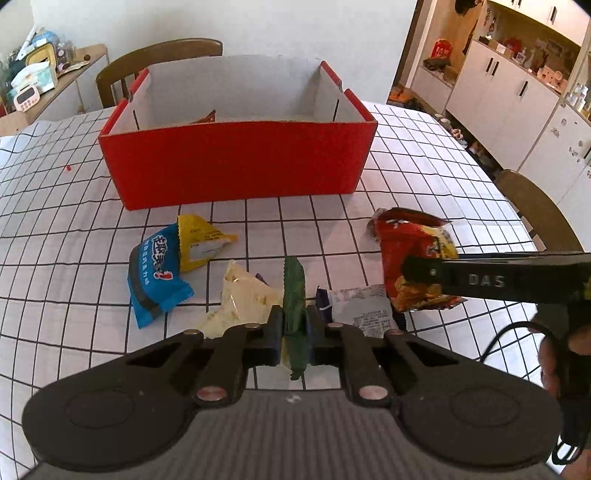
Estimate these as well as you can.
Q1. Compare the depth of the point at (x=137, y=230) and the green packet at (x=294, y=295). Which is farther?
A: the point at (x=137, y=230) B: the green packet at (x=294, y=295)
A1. A

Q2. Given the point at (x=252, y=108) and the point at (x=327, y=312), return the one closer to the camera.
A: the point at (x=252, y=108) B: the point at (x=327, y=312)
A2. B

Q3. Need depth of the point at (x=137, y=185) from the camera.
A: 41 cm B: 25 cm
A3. B

